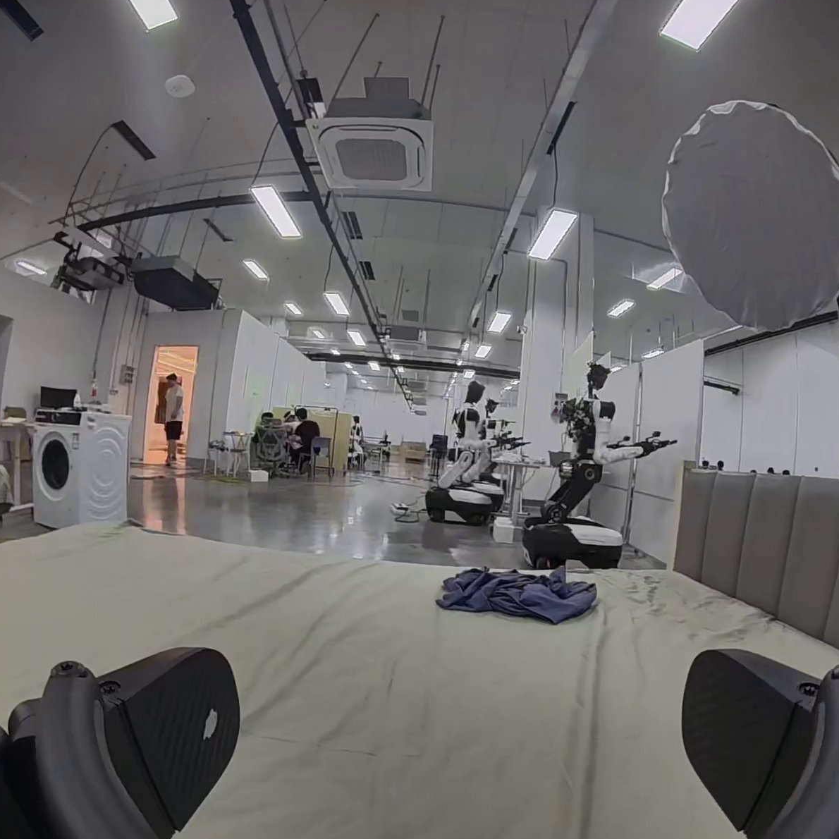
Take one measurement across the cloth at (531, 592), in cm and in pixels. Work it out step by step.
True size ≈ 35.0 cm
Endpoints: (445, 580), (595, 601)
Size in pixels = √((595 − 445)² + (601 − 580)²) = 151 px
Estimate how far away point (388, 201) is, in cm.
636.7
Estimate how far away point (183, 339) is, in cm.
641.5
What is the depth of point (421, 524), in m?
4.290
